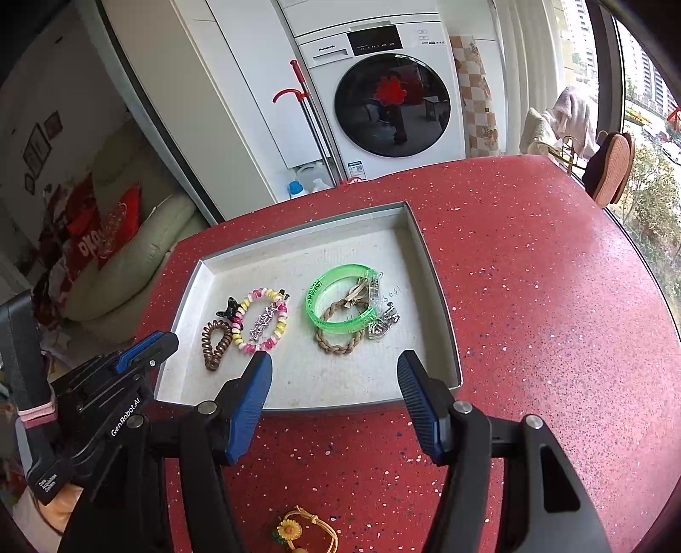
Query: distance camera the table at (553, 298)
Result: 7.3 inches
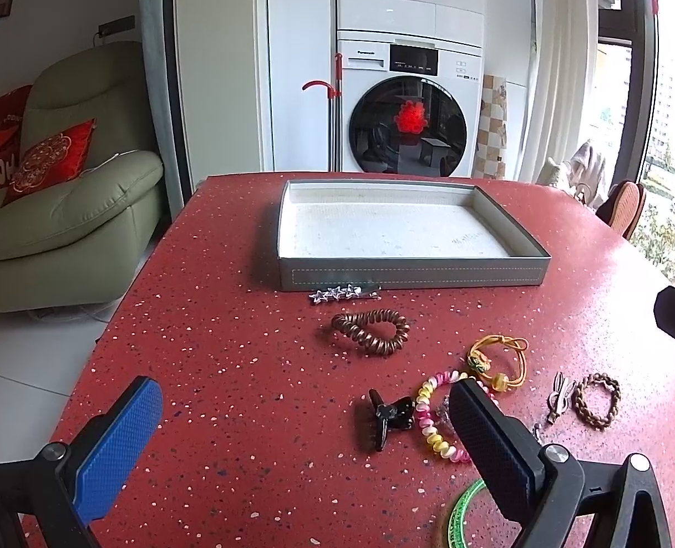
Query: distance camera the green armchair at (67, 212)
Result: 28.9 inches
